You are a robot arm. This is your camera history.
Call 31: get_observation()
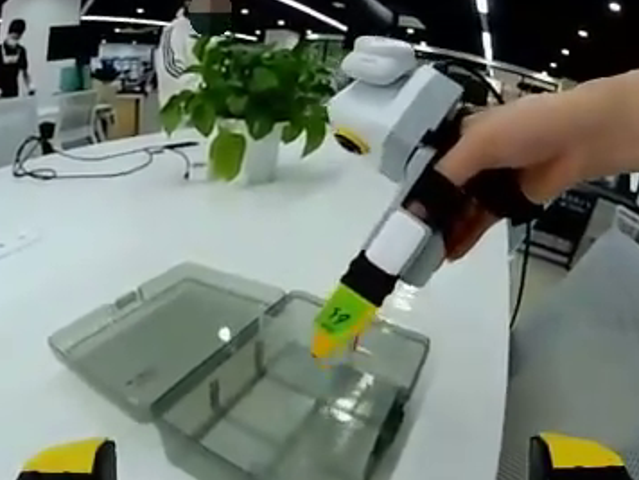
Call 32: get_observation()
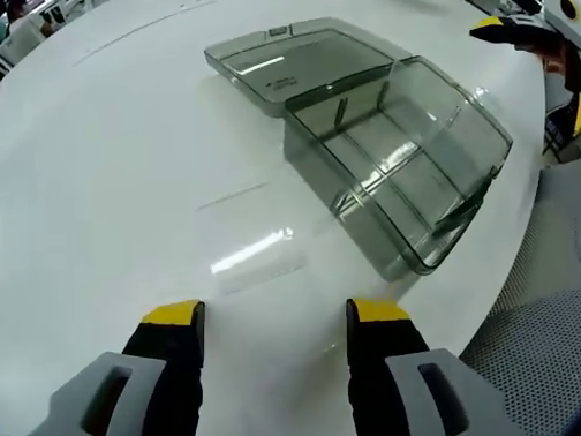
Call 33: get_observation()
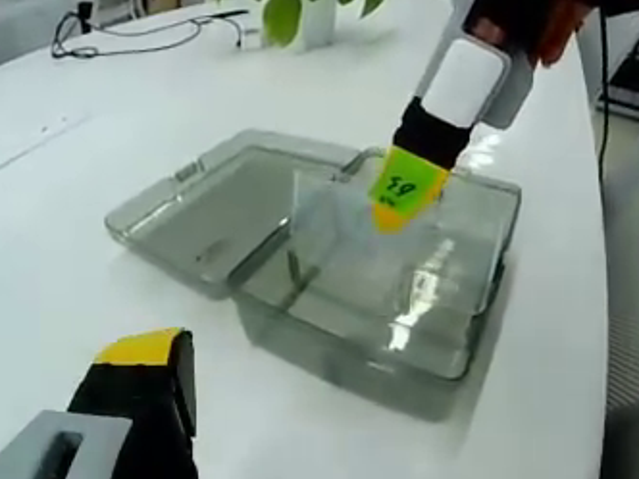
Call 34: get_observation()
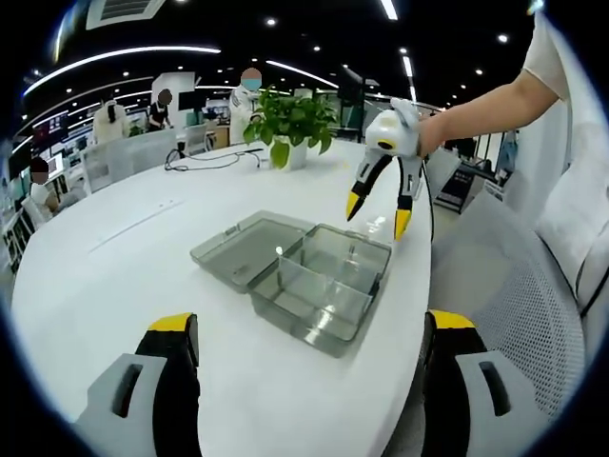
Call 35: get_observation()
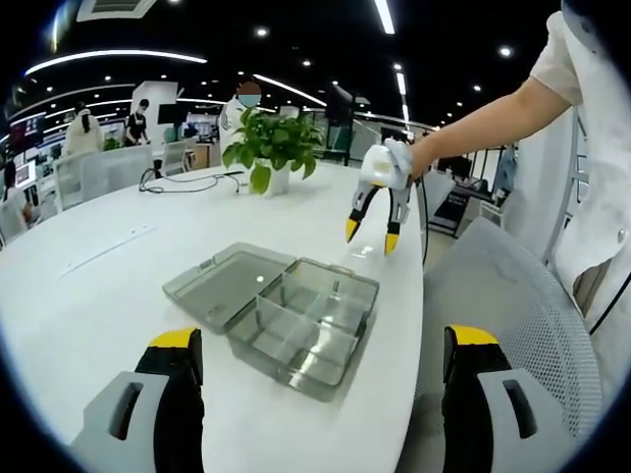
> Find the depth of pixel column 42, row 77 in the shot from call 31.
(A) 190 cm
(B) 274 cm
B
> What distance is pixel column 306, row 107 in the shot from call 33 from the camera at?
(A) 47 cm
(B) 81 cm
A
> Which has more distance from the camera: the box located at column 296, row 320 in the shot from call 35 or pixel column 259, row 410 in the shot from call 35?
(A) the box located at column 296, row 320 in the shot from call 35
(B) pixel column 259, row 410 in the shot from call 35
A
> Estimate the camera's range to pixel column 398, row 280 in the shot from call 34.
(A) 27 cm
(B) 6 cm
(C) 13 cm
A
